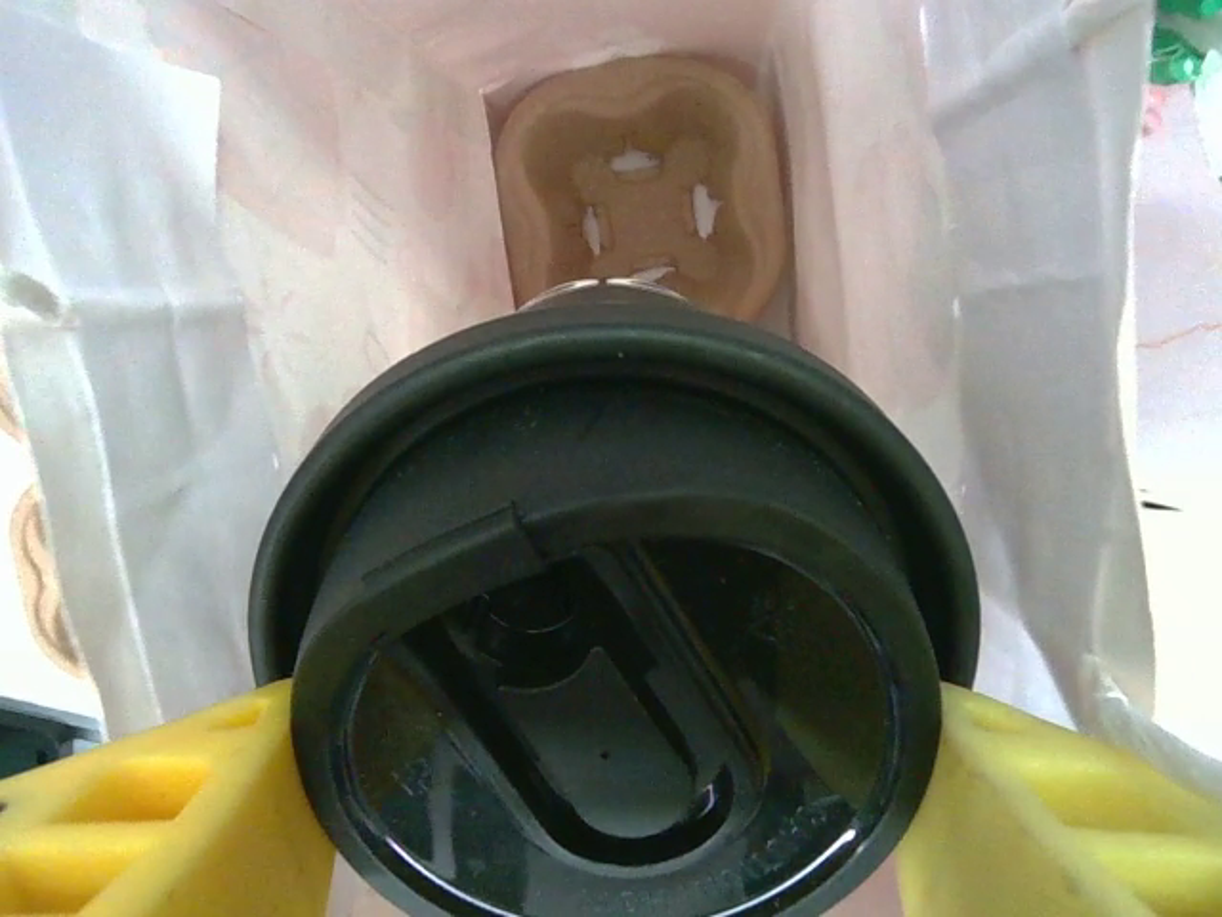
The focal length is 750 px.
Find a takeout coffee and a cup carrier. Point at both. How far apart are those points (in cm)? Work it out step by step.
Takeout coffee: pixel (615, 631), depth ≈ 7.4 cm
Cup carrier: pixel (640, 191), depth ≈ 32.6 cm
Gap in the image plane ≈ 13.4 cm
Depth gap = 32.6 - 7.4 = 25.2 cm
Straight-line distance = sqrt(gap in the image plane^2 + depth gap^2) = sqrt(13.4^2 + 25.2^2) = 28.5 cm
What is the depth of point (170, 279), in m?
0.115
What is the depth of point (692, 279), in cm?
33.0
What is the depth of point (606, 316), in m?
0.078
